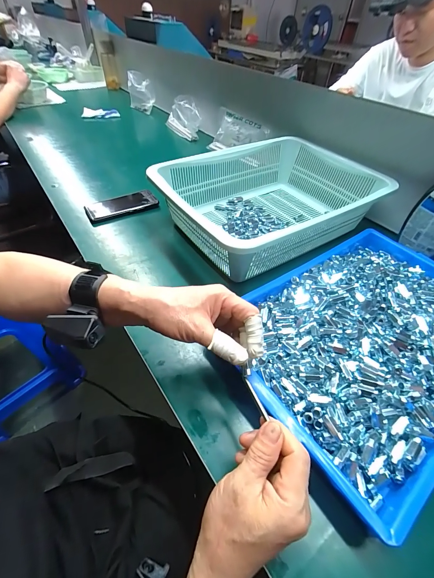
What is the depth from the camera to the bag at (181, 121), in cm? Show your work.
Edge pixels: (188, 95), (188, 141)
Actual size across the line of sight ≈ 17.2 cm
Size in the image = 141 − 95 = 46 px
Focal length ≈ 270 px
Distance = focal length × actual size / size in the image = 270 × 17.2 / 46 = 101.0 cm
